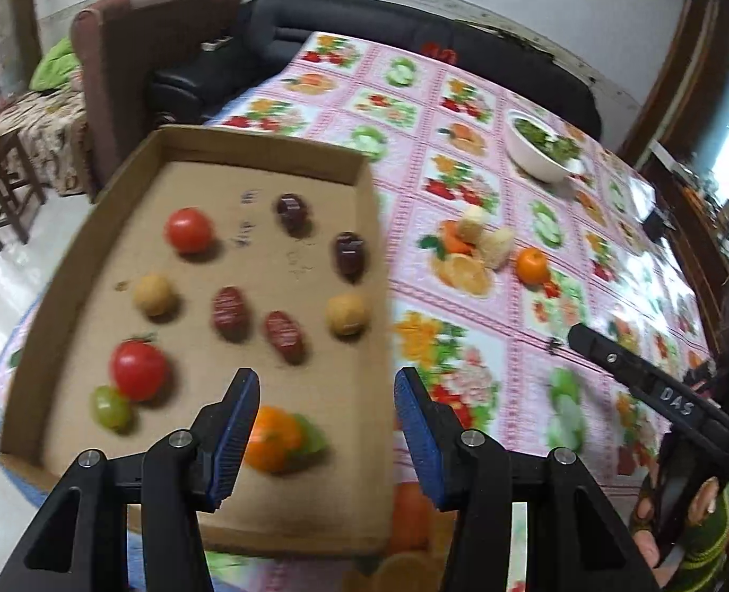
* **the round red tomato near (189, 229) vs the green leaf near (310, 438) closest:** The green leaf
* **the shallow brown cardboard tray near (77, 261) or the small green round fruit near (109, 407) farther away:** The shallow brown cardboard tray
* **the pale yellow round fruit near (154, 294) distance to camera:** 163 mm
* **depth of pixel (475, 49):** 1106 mm
